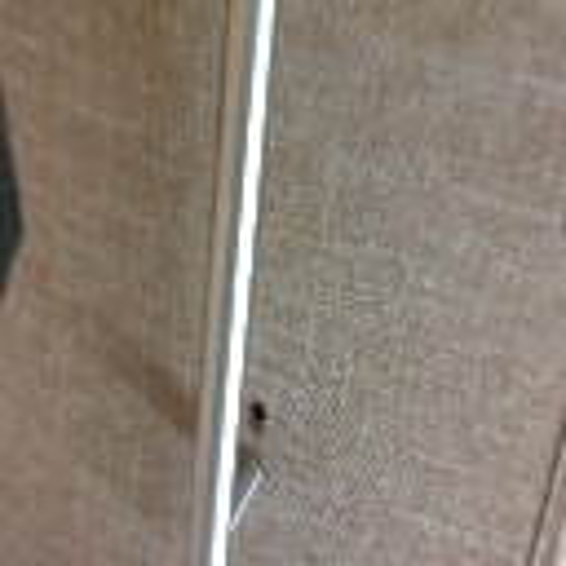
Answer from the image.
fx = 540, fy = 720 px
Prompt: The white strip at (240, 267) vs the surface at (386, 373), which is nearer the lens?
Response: The white strip at (240, 267)

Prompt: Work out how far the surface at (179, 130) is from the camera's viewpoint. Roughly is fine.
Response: 16 centimetres

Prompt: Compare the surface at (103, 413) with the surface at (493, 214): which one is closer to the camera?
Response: The surface at (493, 214)

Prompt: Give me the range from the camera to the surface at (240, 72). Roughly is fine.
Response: 12 centimetres

